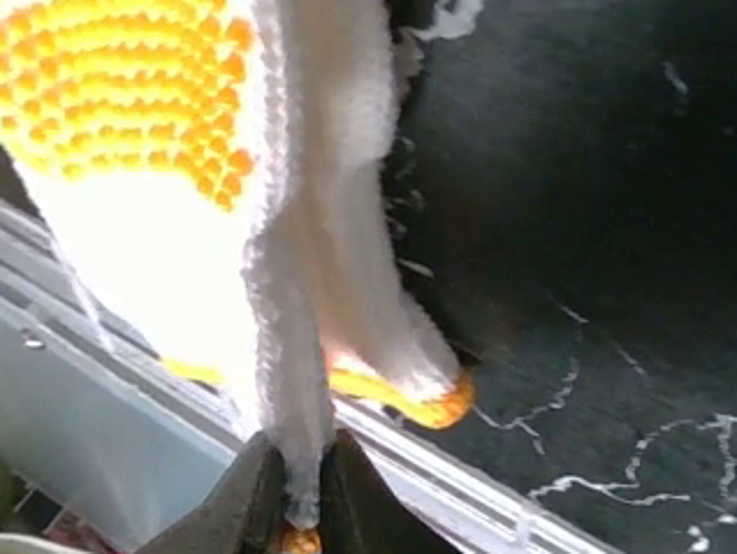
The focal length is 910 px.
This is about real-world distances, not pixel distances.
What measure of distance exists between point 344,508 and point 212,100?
0.165ft

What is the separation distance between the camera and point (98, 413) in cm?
37.4

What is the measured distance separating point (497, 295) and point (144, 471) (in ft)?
1.01

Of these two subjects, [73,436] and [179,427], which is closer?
[179,427]

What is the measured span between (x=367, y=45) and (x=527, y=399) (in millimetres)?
78

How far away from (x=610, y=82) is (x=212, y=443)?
0.23 metres

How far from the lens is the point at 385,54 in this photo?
103mm

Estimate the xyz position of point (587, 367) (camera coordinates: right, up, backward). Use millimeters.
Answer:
(33, -14, -138)

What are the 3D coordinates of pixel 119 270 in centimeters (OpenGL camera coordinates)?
(-4.1, 0.1, -14.7)

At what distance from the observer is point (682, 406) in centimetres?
13.2

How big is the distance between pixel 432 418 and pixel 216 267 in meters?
0.05

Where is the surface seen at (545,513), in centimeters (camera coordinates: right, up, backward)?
(3.7, -5.0, -19.1)

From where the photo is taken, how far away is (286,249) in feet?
0.40

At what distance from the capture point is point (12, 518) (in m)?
0.74

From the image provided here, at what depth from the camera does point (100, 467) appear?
478 mm

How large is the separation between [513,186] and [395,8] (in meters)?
0.03

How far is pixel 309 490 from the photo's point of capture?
133mm

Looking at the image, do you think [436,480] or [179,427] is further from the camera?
[179,427]

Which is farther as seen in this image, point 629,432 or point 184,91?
point 629,432

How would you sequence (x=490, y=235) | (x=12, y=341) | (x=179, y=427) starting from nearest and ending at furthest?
(x=490, y=235)
(x=179, y=427)
(x=12, y=341)

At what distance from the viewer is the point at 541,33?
9.7cm

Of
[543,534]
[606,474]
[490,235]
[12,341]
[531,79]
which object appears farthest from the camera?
[12,341]

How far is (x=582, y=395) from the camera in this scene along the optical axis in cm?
14.6
